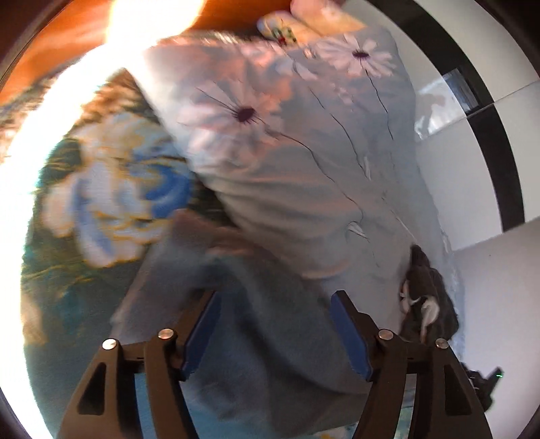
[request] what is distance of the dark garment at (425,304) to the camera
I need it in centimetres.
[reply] The dark garment at (425,304) sits about 32 centimetres away.
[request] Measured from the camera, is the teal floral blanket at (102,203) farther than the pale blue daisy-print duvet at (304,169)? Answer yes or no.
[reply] no
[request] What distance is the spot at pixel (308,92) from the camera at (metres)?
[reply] 0.31 metres or so.
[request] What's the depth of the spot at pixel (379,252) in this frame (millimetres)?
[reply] 343 millimetres.
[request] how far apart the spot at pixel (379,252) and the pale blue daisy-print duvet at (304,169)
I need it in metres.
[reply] They're about 0.21 metres apart.
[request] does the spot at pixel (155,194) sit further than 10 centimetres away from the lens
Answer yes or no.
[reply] yes
